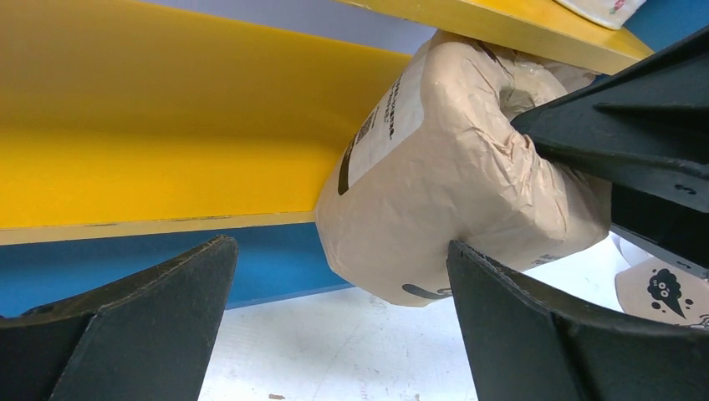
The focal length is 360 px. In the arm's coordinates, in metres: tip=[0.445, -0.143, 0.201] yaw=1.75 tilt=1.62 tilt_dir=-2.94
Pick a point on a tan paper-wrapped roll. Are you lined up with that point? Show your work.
Tan paper-wrapped roll: at (441, 179)
Spot straight below the gripper: (250, 375)
Offset right in the picture ≈ 0.024 m
Offset up in the picture ≈ 0.011 m
Picture right, in the arm's axes = (cos(yaw), sin(yaw)) = (cos(1.75), sin(1.75)) = (-0.178, 0.984)
Picture up, in the arm's axes = (-sin(yaw), cos(yaw)) = (-0.984, -0.178)
Move = offset right × picture right + offset up × picture up = 0.024 × (-0.178, 0.984) + 0.011 × (-0.984, -0.178) = (-0.015, 0.022) m
Target = tip + move = (0.445, -0.143) + (-0.015, 0.022) = (0.430, -0.121) m
Length of the move = √((-0.015)² + 0.022²) = 0.027 m
Lined up (within 0.02 m)? 0.027 ≥ 0.02, so no
